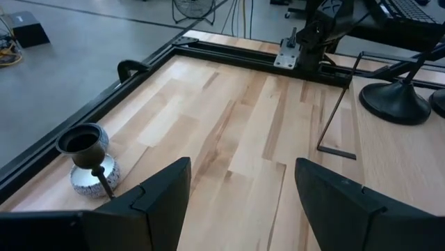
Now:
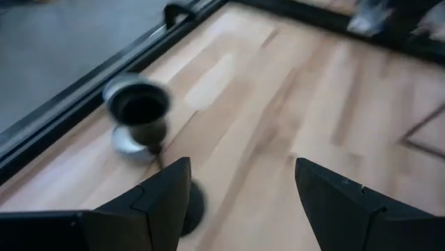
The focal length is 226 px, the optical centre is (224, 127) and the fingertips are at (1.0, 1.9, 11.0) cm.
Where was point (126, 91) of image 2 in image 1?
[72, 131]
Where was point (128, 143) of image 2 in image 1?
[86, 180]
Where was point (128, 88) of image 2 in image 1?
[73, 128]
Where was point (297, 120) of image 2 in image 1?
[235, 143]
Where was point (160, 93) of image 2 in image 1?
[96, 129]
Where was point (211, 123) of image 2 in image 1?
[160, 155]
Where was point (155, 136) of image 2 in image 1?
[94, 159]
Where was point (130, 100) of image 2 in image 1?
[75, 137]
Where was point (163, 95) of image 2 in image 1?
[99, 131]
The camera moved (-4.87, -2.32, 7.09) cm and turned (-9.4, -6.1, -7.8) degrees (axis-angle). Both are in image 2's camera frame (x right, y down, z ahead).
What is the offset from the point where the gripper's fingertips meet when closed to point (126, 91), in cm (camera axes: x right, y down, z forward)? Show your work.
In image 1: (72, 131)
Lens distortion: small
Corrected for the turn = (72, 131) rotated by (9.4, 6.1, 7.8) degrees = (106, 76)
Parallax in x = 106 − 126 = -20 px
Pixels from centre = 106 − 224 = -118 px
Depth = (focal length × move right − pixels from centre × move ahead) / parallax = (226 × (-4.87) − (-118) × 7.09) / (-20) = (-1100.62 − (-836.62)) / (-20) = -264 / (-20) = 13.2 cm
Right of the camera = (x − centre x) × depth / focal length = (126 − 224) × 13.2 / 226 = -5.7 cm
Down from the camera = (y − centre y) × depth / focal length = (91 − 127) × 13.2 / 226 = -2.1 cm
From the fingertips = (right, down, depth) − fingertips = (-5.7, -2.1, 13.2) − (1.0, 1.9, 11.0) = (-6.7, -4.0, 2.2) cm
Between the fingers? no
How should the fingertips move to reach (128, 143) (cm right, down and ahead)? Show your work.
In image 1: (86, 180)
Lens distortion: small
Corrected for the turn = (86, 180) rotated by (9.4, 6.1, 7.8) degrees = (116, 124)
Parallax in y = 124 − 143 = -19 px
Pixels from centre = 124 − 127 = -3 px
Depth = (focal length × move down − pixels from centre × move ahead) / parallax = (226 × (-2.32) − (-3) × 7.09) / (-19) = (-524.32 − (-21.27)) / (-19) = -503.05 / (-19) = 26.5 cm
Right of the camera = (x − centre x) × depth / focal length = (128 − 224) × 26.5 / 226 = -11.3 cm
Down from the camera = (y − centre y) × depth / focal length = (143 − 127) × 26.5 / 226 = 1.9 cm
From the fingertips = (right, down, depth) − fingertips = (-11.3, 1.9, 26.5) − (1.0, 1.9, 11.0) = (-12.3, 0.0, 15.5) cm
Between the fingers? no
